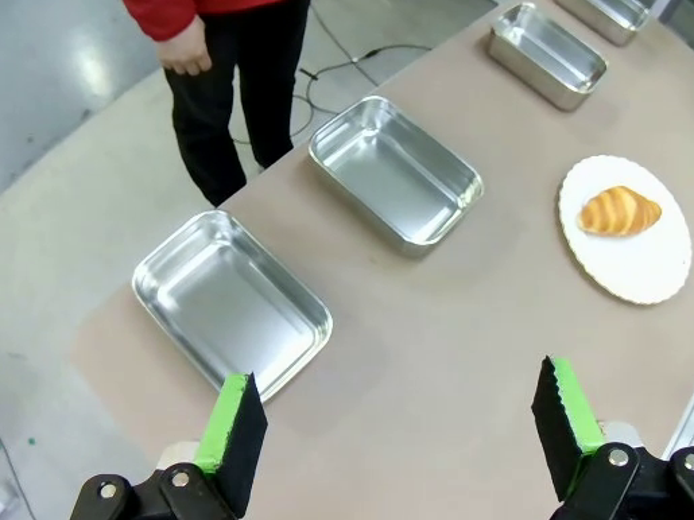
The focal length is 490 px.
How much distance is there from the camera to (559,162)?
62.9 centimetres

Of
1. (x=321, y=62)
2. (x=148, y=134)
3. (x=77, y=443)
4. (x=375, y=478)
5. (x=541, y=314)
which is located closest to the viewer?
(x=375, y=478)

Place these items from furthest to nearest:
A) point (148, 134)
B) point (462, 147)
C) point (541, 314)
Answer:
point (148, 134) > point (462, 147) > point (541, 314)

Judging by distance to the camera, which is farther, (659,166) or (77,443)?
(77,443)

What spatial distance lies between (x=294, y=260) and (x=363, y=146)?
175 millimetres

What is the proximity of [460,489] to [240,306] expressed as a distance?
0.299 m

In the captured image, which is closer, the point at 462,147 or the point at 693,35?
the point at 462,147

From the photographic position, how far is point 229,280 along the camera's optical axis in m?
0.517

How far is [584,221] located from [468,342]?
0.724ft

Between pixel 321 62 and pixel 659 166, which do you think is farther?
pixel 321 62

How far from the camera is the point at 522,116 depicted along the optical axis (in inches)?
25.79

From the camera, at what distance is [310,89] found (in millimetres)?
1780

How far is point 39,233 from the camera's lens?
1470 millimetres

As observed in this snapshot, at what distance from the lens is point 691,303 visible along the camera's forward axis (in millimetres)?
563

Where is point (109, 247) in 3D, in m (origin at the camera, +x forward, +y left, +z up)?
(1.476, 0.778, 0.039)

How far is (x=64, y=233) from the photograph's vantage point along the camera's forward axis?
1479 mm

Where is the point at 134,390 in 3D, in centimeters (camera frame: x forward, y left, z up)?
(46.3, 22.1, -13.5)

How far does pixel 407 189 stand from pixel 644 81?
0.542 meters

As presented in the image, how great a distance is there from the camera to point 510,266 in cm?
56.0

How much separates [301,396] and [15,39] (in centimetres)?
238.3

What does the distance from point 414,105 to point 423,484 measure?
1.560 ft

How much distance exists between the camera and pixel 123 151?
161.8 cm

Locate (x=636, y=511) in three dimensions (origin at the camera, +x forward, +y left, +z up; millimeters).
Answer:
(84, -63, -56)
